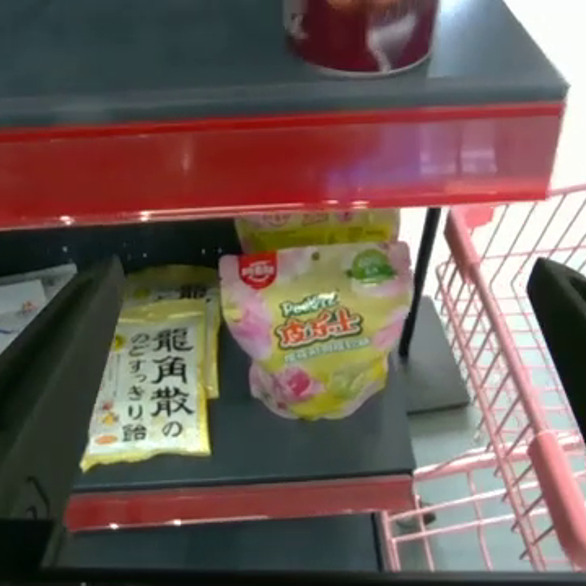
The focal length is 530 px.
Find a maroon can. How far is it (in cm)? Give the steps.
Location: (358, 33)
Opposite edges: (290, 38), (432, 38)
Span in the image = 432 - 290 = 142 px
Actual span ≈ 5.7 cm
Depth = focal length · actual span / span in the image = 530 · 5.7 / 142 = 21.3 cm
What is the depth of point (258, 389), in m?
0.569
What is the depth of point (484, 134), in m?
0.211
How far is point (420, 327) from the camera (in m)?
1.248
